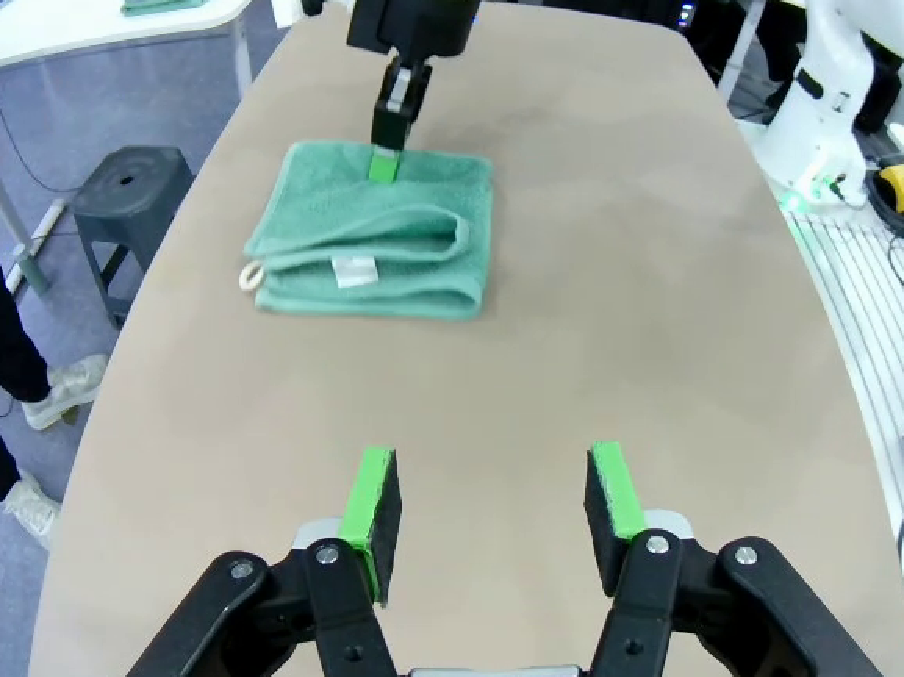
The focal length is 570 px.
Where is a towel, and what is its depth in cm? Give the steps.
Pixel: (377, 236)
Edges: (258, 224), (489, 234)
Apparent size = sqrt((489 - 258)^2 + (234 - 224)^2) = 231 px
Real size: about 18.9 cm
Depth = focal length * real size / apparent size = 570 * 18.9 / 231 = 46.6 cm
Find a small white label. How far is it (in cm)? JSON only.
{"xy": [357, 269], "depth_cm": 41.9}
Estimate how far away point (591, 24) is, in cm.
78.2
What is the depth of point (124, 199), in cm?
109.6
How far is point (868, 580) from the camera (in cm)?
31.4
